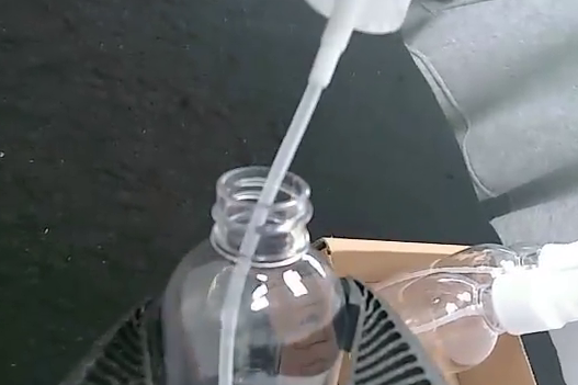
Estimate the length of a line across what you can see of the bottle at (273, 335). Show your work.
Actual size ≈ 4.2 cm
Endpoints: (165, 335), (335, 335)
Apparent size = 335 - 165 = 170 px
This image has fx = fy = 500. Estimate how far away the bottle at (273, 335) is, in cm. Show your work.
Depth = focal length · actual size / apparent size = 500 · 4.2 / 170 = 12.4 cm
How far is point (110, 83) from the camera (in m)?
0.251
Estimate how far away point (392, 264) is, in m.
0.271
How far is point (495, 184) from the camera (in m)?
0.634
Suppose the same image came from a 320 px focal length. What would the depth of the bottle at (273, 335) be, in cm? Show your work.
Depth = focal length · actual size / apparent size = 320 · 4.2 / 170 = 7.9 cm
